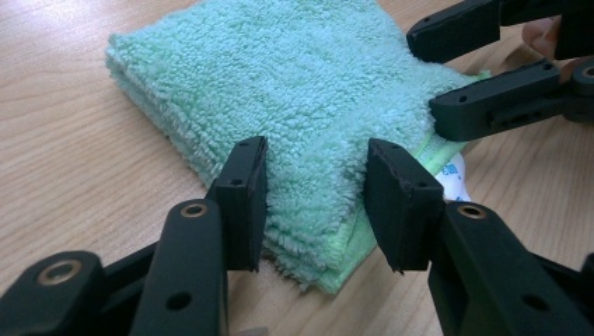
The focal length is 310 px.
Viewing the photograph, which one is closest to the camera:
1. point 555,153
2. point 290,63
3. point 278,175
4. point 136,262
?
point 136,262

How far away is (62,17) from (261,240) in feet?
0.480

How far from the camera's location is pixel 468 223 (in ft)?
0.214

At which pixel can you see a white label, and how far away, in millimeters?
(454,174), 126 millimeters

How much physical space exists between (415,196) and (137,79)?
92 millimetres

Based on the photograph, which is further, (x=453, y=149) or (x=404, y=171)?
(x=453, y=149)

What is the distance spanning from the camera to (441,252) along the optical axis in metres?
0.069

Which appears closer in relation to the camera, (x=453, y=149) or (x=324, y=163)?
(x=324, y=163)

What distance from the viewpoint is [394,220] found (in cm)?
7.5

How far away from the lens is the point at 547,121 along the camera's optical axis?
16.3 centimetres

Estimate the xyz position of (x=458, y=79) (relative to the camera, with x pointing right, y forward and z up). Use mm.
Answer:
(75, 139, 41)

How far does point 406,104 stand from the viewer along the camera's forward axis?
0.405ft

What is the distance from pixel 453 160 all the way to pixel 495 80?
35mm

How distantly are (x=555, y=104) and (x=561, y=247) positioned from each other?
0.202 ft

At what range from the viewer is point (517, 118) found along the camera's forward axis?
114mm

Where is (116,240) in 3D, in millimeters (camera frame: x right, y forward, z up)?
(-58, 98, -23)

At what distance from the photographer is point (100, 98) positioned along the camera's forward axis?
0.123 metres

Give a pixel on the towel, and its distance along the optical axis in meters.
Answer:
[280, 84], 0.107 meters

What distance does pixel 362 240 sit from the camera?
0.308ft
